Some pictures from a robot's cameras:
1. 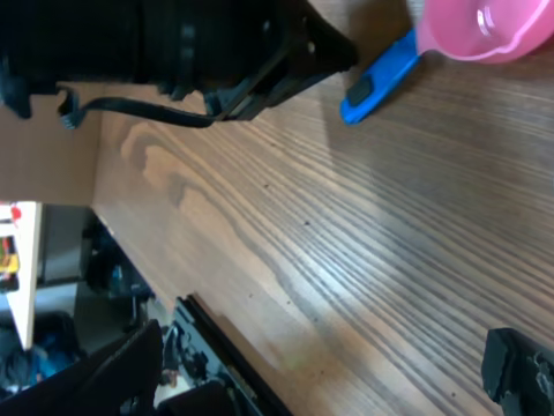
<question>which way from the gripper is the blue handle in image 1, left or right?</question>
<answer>right</answer>
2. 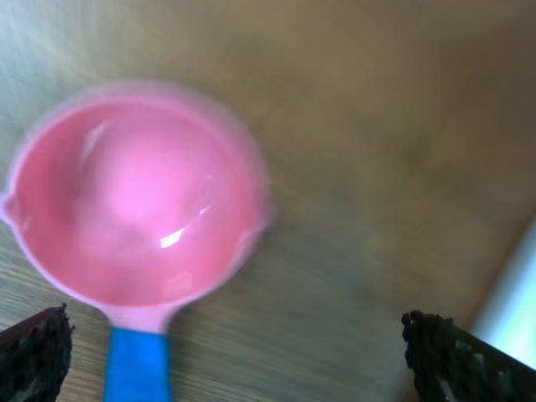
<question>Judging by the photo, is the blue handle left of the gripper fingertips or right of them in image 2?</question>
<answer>left</answer>
